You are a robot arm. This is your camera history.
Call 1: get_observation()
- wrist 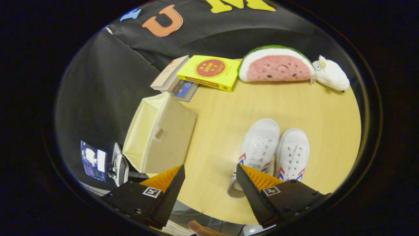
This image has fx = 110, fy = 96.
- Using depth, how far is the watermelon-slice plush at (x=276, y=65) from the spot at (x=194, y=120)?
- About 0.341 m apart.
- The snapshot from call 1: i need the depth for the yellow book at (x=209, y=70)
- Roughly 0.384 m.
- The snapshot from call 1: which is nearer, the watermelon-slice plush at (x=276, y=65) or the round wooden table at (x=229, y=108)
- The watermelon-slice plush.
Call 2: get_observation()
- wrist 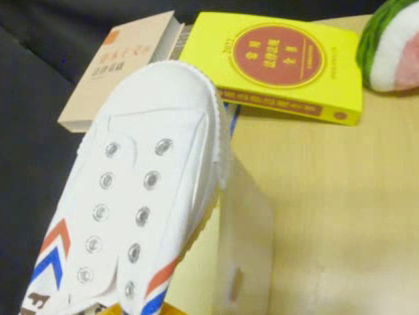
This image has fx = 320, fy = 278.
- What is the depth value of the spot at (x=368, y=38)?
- Depth: 0.387 m.
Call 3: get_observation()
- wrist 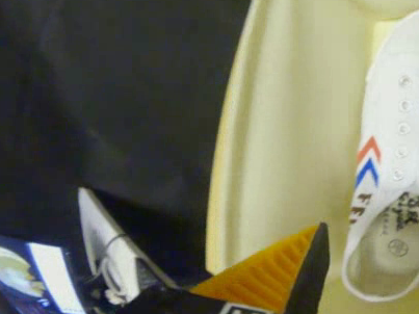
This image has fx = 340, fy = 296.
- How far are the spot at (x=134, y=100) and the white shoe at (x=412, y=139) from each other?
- Roughly 0.651 m.
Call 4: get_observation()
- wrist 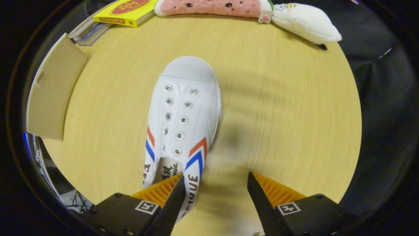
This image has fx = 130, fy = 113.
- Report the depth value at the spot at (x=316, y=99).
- It's roughly 0.169 m from the lens.
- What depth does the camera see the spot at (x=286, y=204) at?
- About 0.061 m.
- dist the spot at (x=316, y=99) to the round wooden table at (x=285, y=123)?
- That's roughly 0.088 m.
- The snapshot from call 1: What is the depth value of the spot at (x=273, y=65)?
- Its depth is about 0.212 m.
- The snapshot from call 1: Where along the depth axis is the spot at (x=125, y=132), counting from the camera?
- Approximately 0.685 m.
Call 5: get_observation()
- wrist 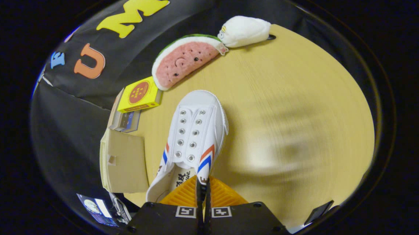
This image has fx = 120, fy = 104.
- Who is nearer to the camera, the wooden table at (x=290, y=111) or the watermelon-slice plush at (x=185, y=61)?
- Should be the wooden table.
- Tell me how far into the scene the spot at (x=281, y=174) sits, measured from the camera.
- About 0.139 m.
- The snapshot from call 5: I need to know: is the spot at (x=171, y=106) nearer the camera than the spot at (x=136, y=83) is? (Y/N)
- Y
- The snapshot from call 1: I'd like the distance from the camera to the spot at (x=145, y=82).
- Somewhere near 0.744 m.
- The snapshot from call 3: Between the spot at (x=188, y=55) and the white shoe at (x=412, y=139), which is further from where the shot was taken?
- The spot at (x=188, y=55) is more distant.
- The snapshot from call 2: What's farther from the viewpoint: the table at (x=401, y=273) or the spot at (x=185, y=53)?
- It's the spot at (x=185, y=53).
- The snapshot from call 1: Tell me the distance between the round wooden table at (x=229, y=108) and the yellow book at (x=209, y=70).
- The distance is about 0.198 m.
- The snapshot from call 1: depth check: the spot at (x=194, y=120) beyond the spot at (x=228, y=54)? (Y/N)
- N
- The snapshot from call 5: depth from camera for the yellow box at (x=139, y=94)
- It's roughly 0.461 m from the lens.
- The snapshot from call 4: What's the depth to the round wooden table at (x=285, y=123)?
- The camera is 0.159 m from the round wooden table at (x=285, y=123).
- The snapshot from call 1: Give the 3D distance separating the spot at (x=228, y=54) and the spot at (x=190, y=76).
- Close to 0.345 m.
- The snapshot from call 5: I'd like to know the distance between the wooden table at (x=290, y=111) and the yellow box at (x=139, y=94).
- I get 0.559 m.
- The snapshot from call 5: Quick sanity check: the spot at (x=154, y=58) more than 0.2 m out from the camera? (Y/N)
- Y
